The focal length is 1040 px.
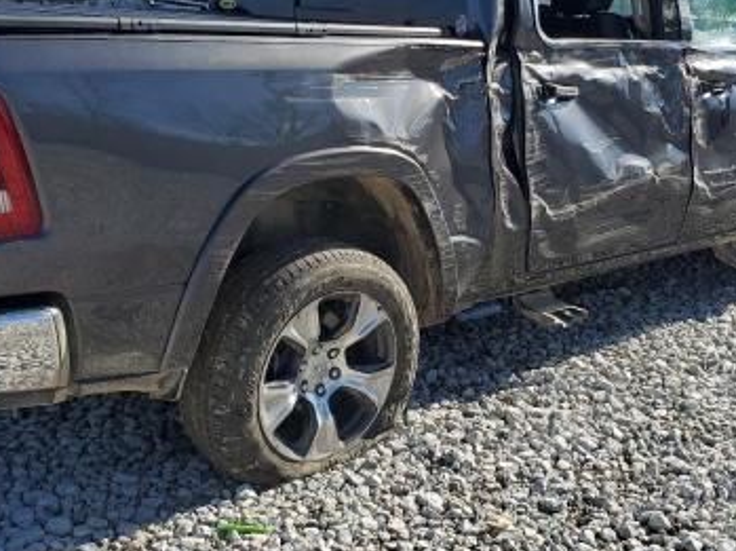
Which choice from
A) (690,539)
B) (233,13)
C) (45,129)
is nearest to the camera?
(45,129)

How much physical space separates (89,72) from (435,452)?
1.83m

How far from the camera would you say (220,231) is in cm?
306

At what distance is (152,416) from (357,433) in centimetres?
84

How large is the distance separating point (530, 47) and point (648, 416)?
1.52 meters

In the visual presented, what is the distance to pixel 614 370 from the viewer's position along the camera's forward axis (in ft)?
15.0

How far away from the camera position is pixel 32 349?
2800 mm

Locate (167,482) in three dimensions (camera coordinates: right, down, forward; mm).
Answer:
(-660, 680, 3540)

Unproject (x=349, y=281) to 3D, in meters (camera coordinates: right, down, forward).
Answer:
(-0.06, 0.02, 3.40)

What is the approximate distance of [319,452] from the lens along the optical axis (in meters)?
3.53

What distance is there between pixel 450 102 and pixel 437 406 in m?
1.26

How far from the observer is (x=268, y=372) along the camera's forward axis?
3.43 m

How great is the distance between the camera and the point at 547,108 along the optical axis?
3912 mm

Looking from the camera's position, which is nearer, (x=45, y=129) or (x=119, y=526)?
(x=45, y=129)

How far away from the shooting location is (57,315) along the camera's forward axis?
111 inches

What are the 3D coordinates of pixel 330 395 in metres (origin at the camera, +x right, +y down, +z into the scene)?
(-0.13, 0.40, 3.57)

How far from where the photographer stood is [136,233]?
290 centimetres

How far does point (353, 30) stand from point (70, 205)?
3.70 ft

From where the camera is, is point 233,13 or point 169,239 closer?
point 169,239

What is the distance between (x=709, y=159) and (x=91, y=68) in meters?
3.06

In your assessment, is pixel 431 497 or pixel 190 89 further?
pixel 431 497

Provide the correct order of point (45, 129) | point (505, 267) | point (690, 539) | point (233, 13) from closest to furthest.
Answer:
point (45, 129)
point (690, 539)
point (505, 267)
point (233, 13)

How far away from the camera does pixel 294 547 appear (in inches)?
126
